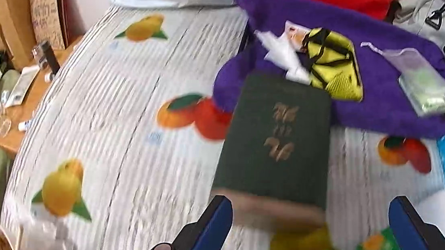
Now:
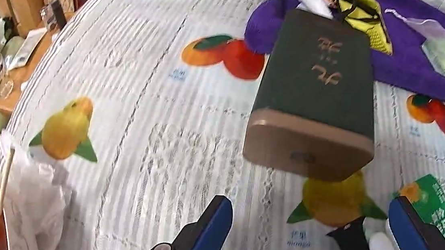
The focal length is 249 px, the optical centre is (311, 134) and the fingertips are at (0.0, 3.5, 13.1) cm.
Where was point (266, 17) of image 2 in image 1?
[230, 77]
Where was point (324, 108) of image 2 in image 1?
[275, 183]
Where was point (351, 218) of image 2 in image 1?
out of view
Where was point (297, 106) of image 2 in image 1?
[250, 184]
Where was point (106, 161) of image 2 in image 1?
[99, 220]
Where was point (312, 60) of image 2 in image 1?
[266, 133]
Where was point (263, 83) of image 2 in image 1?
[221, 160]
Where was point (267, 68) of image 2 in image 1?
[223, 145]
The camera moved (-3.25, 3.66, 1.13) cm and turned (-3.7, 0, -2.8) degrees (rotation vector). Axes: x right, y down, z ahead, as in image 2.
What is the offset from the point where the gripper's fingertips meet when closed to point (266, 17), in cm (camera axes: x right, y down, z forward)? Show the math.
Same point in image 1: (230, 77)
Lens distortion: too large to triangulate
Depth by eye ≈ 21.2 cm
Right of the camera ≈ -4.2 cm
Down from the camera ≈ -11.0 cm
Offset = (right, down, depth) − fingertips = (-4.2, -11.0, 21.2) − (0.0, 3.5, 13.1) = (-4.2, -14.5, 8.1) cm
Would closing now pinch that exact spot? no
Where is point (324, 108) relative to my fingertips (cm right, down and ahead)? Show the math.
Same point in image 1: (275, 183)
Lens distortion: small
Without the rotation = (275, 183) rotated by (3.7, 0, 2.8) degrees = (273, 165)
Shift in y = 165 − 108 = 57 px
Pixels from centre = 165 − 134 = 31 px
Depth = (focal length × move down − pixels from centre × move ahead) ÷ shift = (249 × 3.66 − 31 × 1.13) ÷ 57 = (911.34 − 35.03) ÷ 57 = 876.31 ÷ 57 = 15.4 cm
Right of the camera = (x − centre x) × depth ÷ focal length = (324 − 311) × 15.4 ÷ 249 = 0.8 cm
Down from the camera = (y − centre y) × depth ÷ focal length = (108 − 134) × 15.4 ÷ 249 = -1.6 cm
Offset = (right, down, depth) − fingertips = (0.8, -1.6, 15.4) − (0.0, 3.5, 13.1) = (0.8, -5.1, 2.3) cm
Would closing now pinch that exact spot? no
